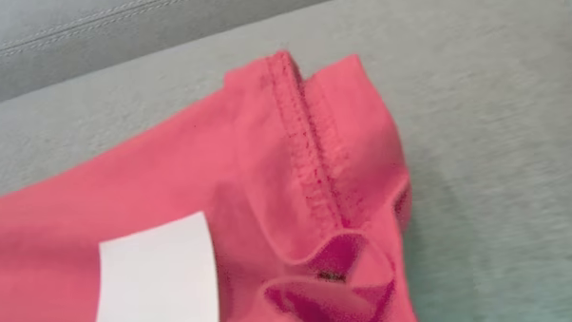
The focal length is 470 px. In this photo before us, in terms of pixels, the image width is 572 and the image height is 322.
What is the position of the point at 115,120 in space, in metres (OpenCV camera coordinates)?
(-0.064, -0.015, 0.194)

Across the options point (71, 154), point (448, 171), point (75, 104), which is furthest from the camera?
point (75, 104)

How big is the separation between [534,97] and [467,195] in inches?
1.76

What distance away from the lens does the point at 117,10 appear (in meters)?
0.419

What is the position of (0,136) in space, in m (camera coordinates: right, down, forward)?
(-0.119, -0.009, 0.216)

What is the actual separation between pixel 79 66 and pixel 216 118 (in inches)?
13.08

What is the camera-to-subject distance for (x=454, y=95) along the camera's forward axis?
0.147 meters

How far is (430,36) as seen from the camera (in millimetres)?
180

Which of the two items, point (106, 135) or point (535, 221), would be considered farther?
point (106, 135)

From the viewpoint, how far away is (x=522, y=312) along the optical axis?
0.288 feet

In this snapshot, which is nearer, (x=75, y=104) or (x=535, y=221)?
(x=535, y=221)

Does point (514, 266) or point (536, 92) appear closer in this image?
point (514, 266)

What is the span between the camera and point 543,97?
5.28 inches

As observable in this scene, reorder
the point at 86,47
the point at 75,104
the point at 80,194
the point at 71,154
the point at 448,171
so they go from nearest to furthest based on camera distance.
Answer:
the point at 448,171 < the point at 80,194 < the point at 71,154 < the point at 75,104 < the point at 86,47

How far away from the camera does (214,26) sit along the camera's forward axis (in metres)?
0.411

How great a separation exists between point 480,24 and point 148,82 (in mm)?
137

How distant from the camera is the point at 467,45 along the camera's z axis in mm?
168

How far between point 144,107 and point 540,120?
0.143 metres

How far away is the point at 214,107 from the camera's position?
0.140 meters

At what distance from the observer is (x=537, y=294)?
3.52 inches

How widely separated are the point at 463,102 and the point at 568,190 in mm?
46

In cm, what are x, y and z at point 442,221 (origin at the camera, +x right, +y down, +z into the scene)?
(3.8, 1.5, 11.0)

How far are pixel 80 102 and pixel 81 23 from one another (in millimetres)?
232
